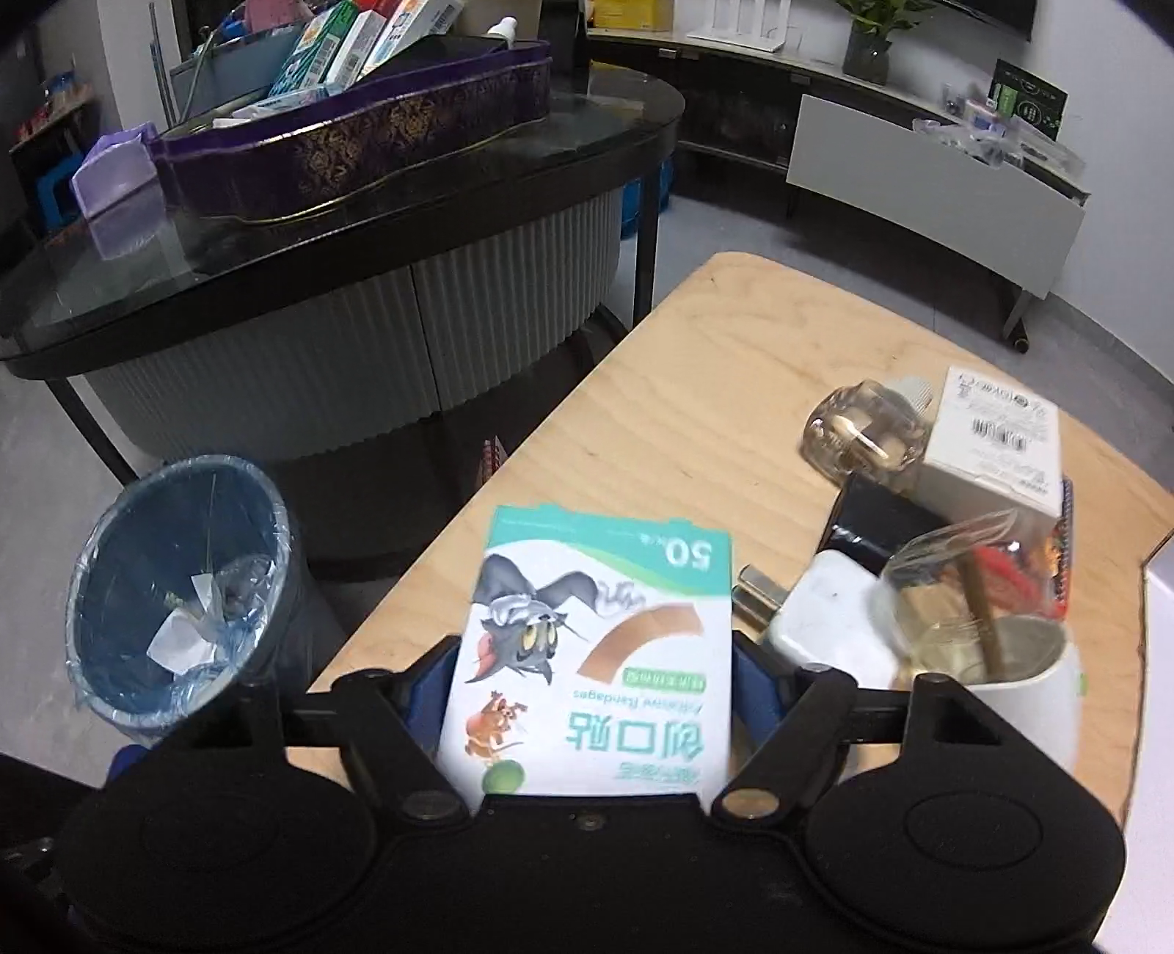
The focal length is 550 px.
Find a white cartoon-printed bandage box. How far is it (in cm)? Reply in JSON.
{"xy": [599, 654], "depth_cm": 12.1}
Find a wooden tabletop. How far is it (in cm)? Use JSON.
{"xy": [734, 368], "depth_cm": 25.4}
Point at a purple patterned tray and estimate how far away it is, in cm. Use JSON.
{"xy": [353, 155], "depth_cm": 23.6}
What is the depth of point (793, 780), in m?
0.061
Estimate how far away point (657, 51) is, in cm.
91.0
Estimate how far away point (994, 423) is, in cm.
17.3
